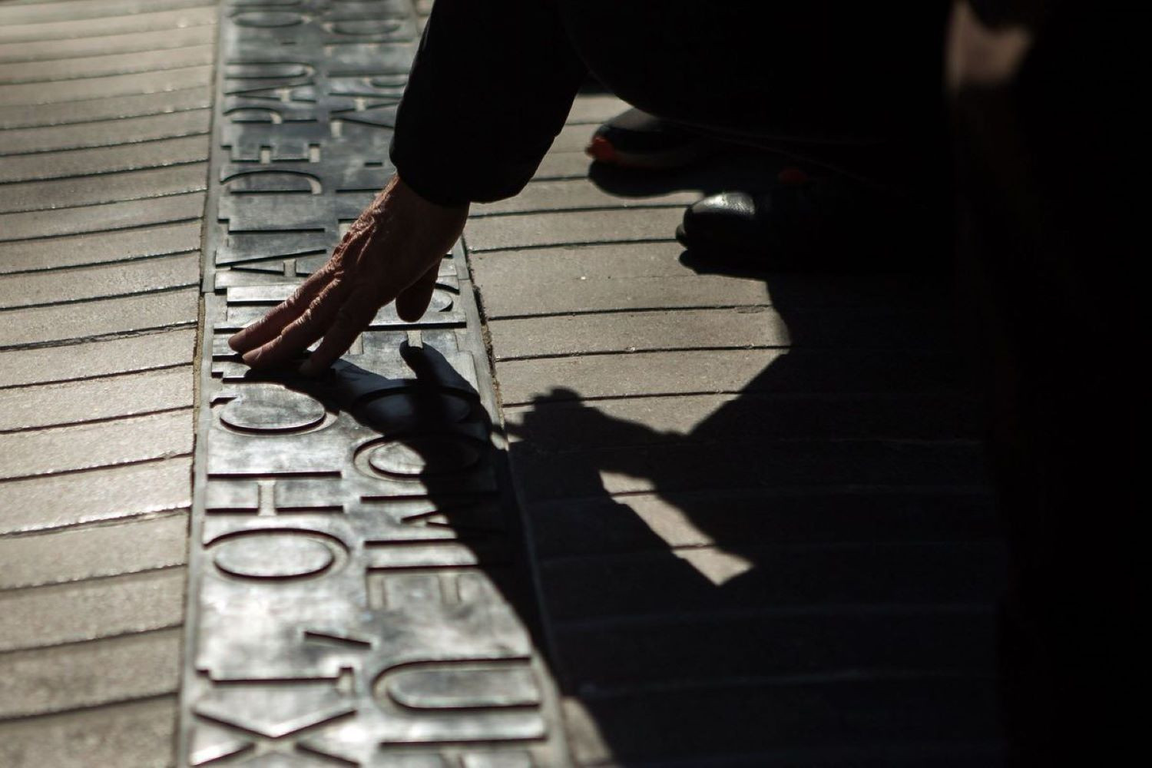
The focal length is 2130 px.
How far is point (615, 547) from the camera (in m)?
1.327
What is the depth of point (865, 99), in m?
1.327
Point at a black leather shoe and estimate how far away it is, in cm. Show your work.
Pixel: (803, 228)
Edge pixels: (679, 228), (928, 233)
Span in the image = √((928 − 679)² + (233 − 228)²) = 249 px
Actual span ≈ 20.0 cm
Distance = focal length × actual span / span in the image = 2130 × 20.0 / 249 = 171.1 cm
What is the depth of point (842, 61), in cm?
132.0
